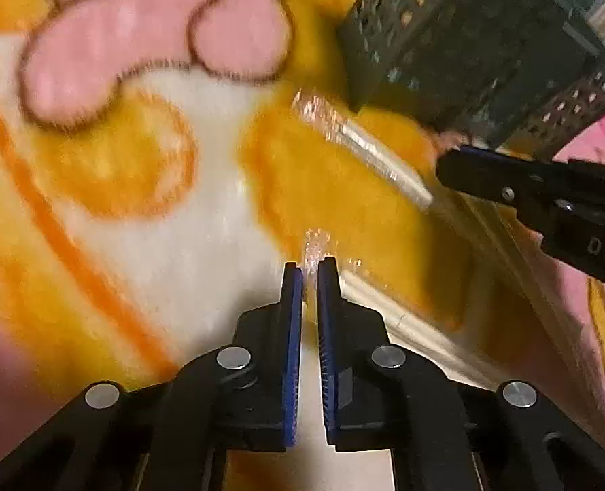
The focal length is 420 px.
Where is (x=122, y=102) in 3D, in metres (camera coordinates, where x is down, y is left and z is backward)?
(-0.053, 0.070, -0.145)

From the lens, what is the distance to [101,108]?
0.460ft

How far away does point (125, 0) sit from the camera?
162 millimetres

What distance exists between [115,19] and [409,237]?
16.8 centimetres

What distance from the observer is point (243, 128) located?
0.166m

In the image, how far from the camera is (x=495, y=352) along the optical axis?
0.184 metres

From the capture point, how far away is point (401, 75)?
0.610 ft

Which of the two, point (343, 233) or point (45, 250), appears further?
point (343, 233)

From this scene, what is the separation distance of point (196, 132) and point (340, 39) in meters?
0.116

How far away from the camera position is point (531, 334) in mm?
201

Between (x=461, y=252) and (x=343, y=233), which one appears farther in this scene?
(x=461, y=252)

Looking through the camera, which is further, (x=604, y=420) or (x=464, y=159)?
(x=604, y=420)

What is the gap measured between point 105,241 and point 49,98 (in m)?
0.062

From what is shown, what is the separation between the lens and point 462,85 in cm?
19.4

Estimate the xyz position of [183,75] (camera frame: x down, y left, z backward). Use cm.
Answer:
(-7.1, 5.1, -16.2)

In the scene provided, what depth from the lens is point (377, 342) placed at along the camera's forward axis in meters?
0.087

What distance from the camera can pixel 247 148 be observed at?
6.45 inches

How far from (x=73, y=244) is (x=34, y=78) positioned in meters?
0.071

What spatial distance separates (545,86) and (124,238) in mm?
225

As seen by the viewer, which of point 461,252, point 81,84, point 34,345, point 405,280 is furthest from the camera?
point 461,252

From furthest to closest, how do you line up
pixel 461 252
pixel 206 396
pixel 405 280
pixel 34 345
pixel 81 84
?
pixel 461 252 → pixel 405 280 → pixel 81 84 → pixel 34 345 → pixel 206 396

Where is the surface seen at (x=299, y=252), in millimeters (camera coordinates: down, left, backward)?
(3, 1, -158)

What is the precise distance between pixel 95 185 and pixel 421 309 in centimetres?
13.6
